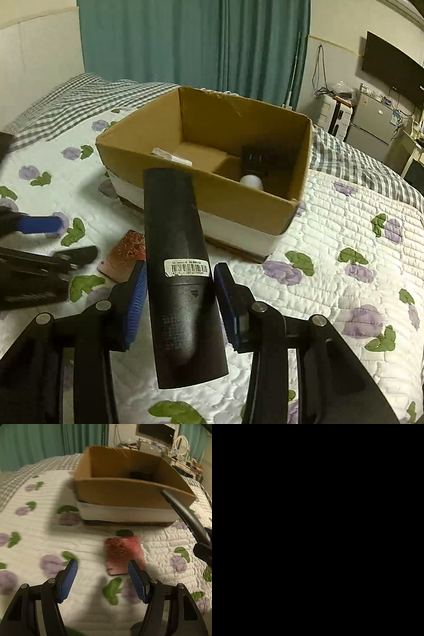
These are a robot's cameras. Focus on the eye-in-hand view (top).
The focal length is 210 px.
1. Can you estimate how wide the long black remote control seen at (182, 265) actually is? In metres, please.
Maybe 0.036 metres.
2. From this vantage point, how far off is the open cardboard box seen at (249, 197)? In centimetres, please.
The depth is 15.3 centimetres.
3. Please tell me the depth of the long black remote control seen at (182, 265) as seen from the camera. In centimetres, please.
It's about 10.9 centimetres away.
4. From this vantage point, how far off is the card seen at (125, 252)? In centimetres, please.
I'd estimate 24.3 centimetres.
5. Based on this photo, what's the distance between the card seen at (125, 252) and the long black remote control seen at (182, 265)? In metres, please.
About 0.152 metres apart.
